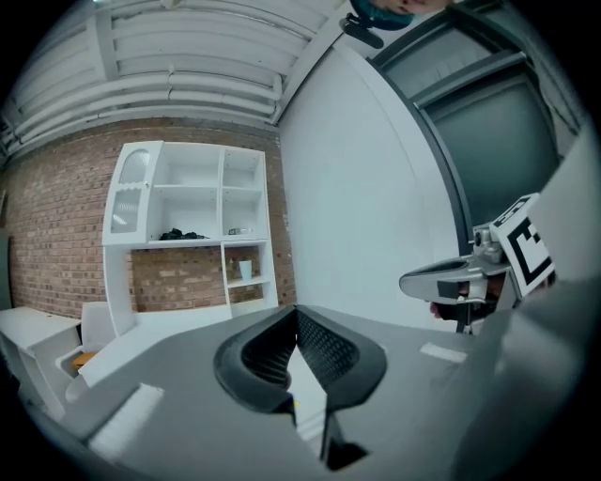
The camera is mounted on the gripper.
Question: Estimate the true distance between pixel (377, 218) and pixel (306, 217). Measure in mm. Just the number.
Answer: 580

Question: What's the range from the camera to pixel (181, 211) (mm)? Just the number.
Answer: 828

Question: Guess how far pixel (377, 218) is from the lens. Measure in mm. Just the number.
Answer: 614

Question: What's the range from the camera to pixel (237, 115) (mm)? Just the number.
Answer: 1169

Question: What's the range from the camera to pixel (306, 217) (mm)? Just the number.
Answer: 1098

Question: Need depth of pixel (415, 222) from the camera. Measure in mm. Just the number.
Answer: 470

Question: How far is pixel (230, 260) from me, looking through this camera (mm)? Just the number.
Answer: 1032

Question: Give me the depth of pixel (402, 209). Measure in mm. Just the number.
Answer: 514

